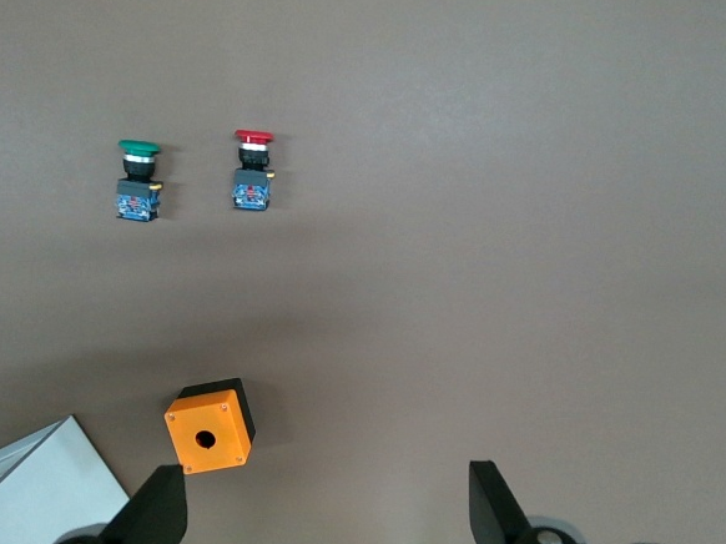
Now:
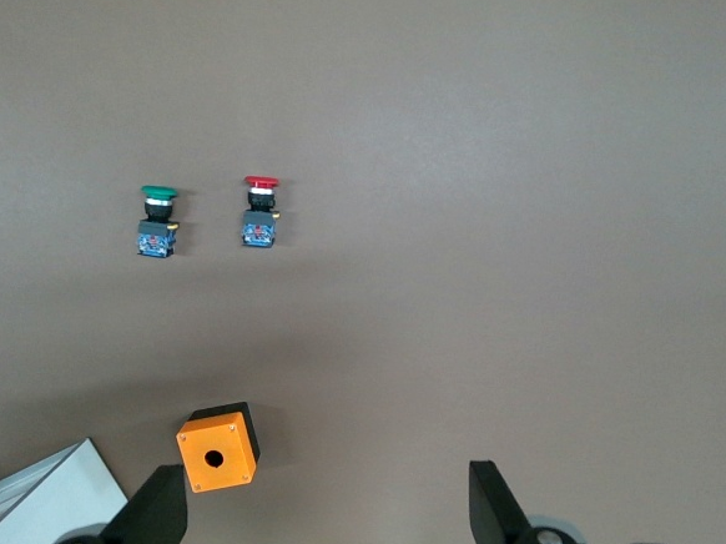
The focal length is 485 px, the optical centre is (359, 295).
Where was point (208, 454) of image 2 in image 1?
[199, 435]
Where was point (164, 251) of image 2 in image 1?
[146, 214]
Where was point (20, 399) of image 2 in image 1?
out of view
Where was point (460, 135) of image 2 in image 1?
[478, 84]
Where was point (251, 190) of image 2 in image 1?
[242, 146]
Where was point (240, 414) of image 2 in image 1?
[232, 392]
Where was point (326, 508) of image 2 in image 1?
[325, 488]
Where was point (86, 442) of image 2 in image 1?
[70, 419]
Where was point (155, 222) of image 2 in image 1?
[135, 182]
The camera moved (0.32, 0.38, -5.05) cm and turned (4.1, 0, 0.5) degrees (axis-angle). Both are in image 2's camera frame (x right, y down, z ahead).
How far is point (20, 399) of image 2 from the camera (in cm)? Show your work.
In image 1: out of view, so can't triangulate
Depth by eye ≈ 60.7 cm
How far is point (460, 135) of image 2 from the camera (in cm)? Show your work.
In image 1: (478, 84)
Lens distortion: small
Without the rotation = (478, 84) rotated by (-4.1, 0, -0.5) degrees = (473, 123)
Parallax in x = 473 − 460 = 13 px
Pixels from centre = 473 − 359 = 114 px
Depth = (focal length × move right − pixels from centre × move ahead) ÷ parallax = (485 × 0.32 − 114 × (-5.05)) ÷ 13 = (155.2 − (-575.7)) ÷ 13 = 730.9 ÷ 13 = 56.2 cm
